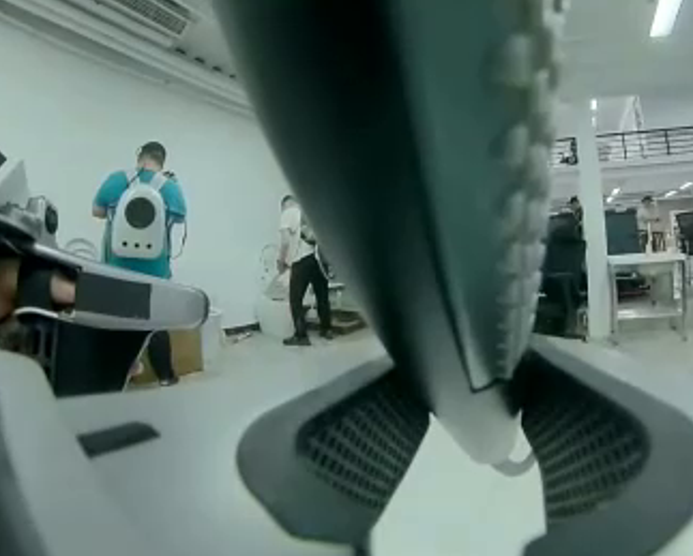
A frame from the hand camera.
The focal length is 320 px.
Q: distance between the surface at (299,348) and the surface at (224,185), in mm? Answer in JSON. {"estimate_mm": 1978}
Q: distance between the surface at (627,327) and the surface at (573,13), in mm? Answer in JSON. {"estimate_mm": 3220}
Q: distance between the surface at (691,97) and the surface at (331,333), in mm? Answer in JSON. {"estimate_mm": 6932}
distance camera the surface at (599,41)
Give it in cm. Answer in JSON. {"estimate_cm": 181.0}
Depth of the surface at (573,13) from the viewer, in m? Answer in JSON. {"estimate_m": 1.576}
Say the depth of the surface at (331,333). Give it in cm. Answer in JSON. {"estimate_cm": 392.7}
